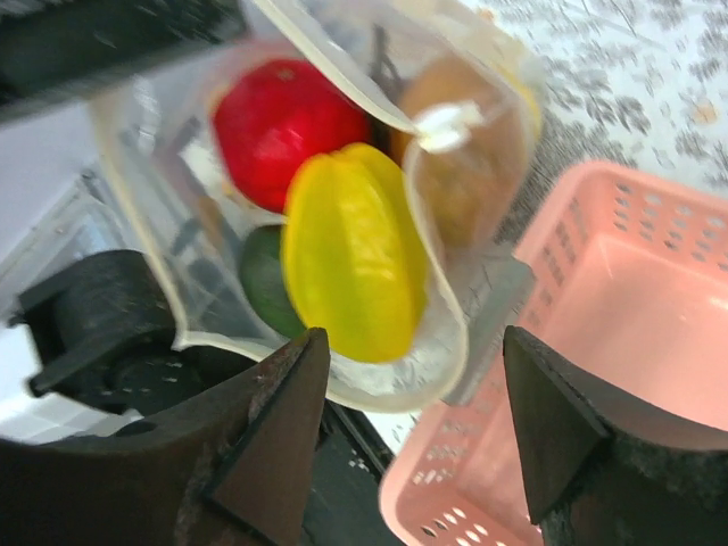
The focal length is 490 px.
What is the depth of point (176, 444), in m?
0.062
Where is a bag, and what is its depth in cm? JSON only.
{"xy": [464, 122], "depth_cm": 15.9}
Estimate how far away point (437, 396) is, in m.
0.225
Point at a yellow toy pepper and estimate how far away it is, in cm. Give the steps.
Location: (354, 255)
Opposite edges: (322, 155), (382, 362)
Span in the image = √((382 − 322)² + (362 − 155)²) = 216 px
Real span ≈ 8.7 cm
Depth = focal length × real span ÷ span in the image = 490 × 8.7 ÷ 216 = 19.7 cm
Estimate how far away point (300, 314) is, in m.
0.209
